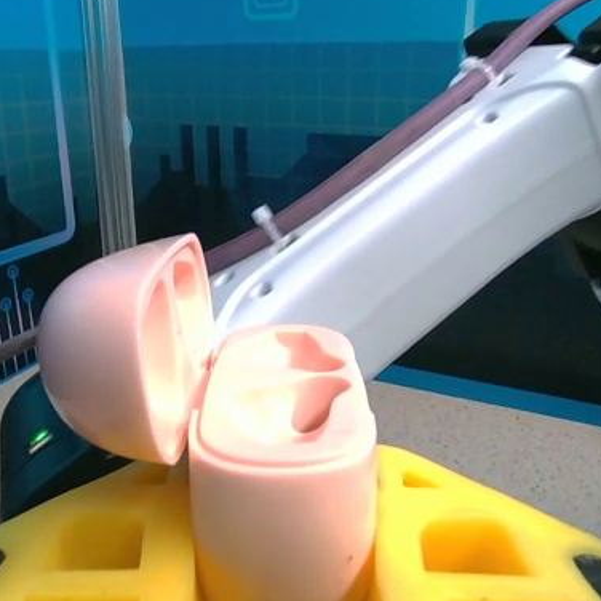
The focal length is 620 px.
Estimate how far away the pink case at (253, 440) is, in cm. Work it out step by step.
Physical size ≈ 4.6 cm
Opposite edges: (110, 256), (366, 585)
Size in pixels = √((366 - 110)² + (585 - 256)²) = 417 px
Depth = focal length · physical size / size in pixels = 620 · 4.6 / 417 = 6.8 cm
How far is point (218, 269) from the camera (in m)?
0.211
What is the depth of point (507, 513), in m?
0.069
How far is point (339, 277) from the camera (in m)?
0.187
